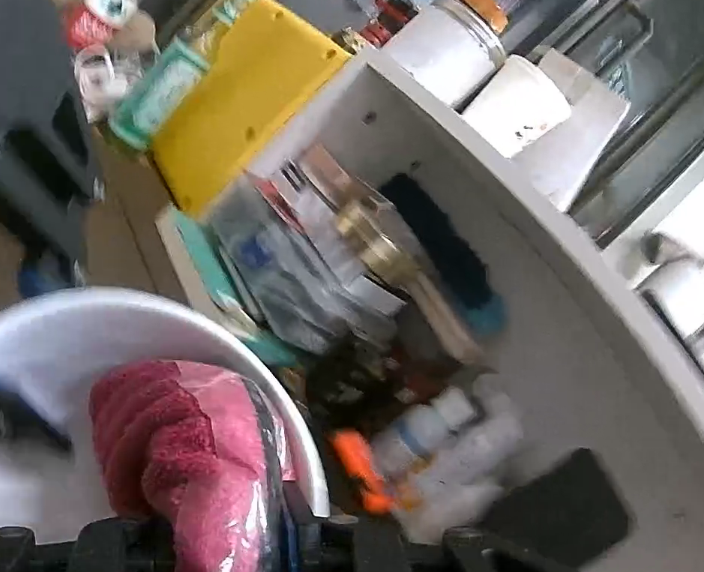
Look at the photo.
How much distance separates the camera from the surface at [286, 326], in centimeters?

42.1 centimeters

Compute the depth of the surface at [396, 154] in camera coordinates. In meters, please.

0.567 meters

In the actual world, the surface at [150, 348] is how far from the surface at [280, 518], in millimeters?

81 millimeters

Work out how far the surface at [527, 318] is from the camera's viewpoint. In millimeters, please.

509 millimeters

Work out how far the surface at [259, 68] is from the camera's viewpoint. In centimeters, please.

51.6 centimeters

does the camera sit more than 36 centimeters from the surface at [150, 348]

nope

